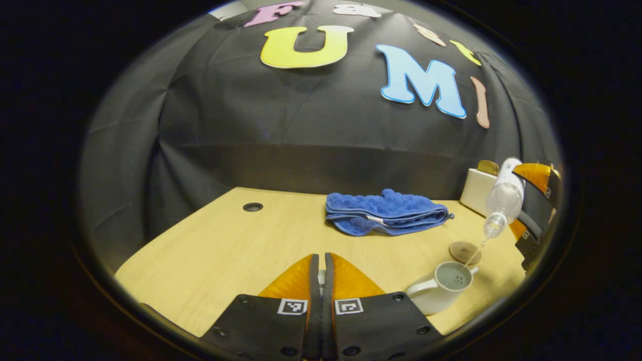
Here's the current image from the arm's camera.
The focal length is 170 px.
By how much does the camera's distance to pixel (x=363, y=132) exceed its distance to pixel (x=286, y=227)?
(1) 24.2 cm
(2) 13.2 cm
2
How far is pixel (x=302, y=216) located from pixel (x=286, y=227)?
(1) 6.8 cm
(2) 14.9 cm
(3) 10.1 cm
1
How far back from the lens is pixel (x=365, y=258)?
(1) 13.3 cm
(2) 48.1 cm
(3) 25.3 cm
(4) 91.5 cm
3
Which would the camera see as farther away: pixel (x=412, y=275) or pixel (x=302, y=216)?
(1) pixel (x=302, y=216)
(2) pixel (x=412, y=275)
1
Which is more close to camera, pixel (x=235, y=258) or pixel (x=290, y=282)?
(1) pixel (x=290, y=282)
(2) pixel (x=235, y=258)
1
